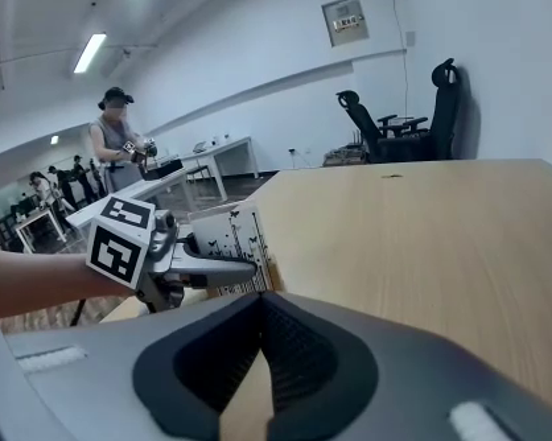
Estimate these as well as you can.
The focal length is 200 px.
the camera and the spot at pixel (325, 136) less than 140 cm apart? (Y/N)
N
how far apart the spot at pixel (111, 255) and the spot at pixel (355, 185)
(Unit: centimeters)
The distance is about 54.4 cm.
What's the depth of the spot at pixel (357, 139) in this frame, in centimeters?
About 235.0 cm.
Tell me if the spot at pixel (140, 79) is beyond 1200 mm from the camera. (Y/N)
Y
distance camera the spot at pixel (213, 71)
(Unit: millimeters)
2500 mm, roughly.
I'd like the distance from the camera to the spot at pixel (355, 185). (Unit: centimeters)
52.5 cm from the camera.
